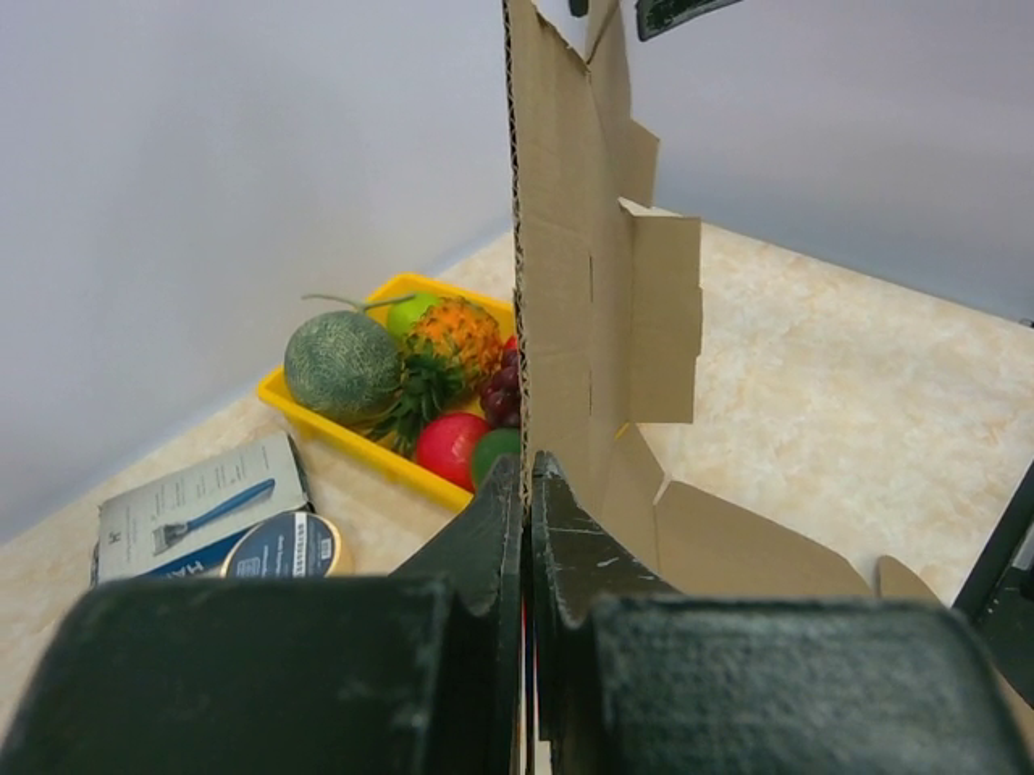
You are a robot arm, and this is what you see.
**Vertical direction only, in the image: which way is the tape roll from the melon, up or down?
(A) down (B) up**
A

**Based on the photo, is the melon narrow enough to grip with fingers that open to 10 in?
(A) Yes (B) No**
A

